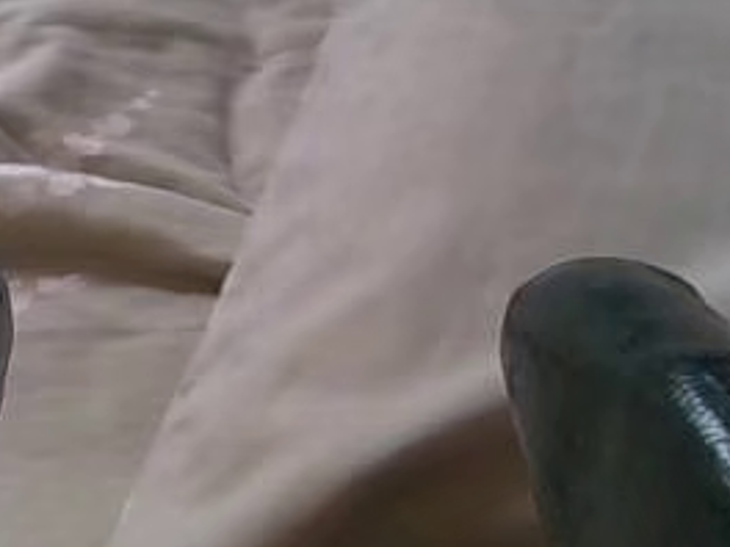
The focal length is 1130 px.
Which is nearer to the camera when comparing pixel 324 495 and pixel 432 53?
pixel 324 495

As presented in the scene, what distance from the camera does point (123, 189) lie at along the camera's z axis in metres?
0.285

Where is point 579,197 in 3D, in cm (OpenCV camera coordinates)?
(3.5, -1.3, 19.0)

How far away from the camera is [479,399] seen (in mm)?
160

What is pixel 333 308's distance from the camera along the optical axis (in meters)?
0.184

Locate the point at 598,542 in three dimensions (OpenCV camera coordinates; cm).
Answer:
(1.8, 2.1, 9.1)

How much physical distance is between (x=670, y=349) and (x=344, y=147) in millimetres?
146

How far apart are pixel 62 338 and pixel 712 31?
0.157 m

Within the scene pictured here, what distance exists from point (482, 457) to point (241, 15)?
0.732 ft

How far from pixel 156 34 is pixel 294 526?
0.212 metres

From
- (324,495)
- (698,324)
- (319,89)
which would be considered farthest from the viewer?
(319,89)

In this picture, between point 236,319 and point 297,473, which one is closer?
point 297,473

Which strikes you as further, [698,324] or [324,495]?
[324,495]

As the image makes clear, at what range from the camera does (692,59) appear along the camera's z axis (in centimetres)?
21.5

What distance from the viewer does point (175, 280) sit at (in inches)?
10.80

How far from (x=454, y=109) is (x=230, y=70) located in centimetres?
13.9

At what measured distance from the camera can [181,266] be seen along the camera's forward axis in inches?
10.84

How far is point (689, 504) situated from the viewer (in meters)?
0.074

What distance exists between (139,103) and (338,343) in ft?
0.525

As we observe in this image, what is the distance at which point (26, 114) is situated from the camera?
11.68 inches

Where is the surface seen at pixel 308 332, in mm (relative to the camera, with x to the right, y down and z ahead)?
(-10, 10, 183)

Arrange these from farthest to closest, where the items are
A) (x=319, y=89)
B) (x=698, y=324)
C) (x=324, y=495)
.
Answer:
(x=319, y=89), (x=324, y=495), (x=698, y=324)

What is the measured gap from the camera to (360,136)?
0.220 m
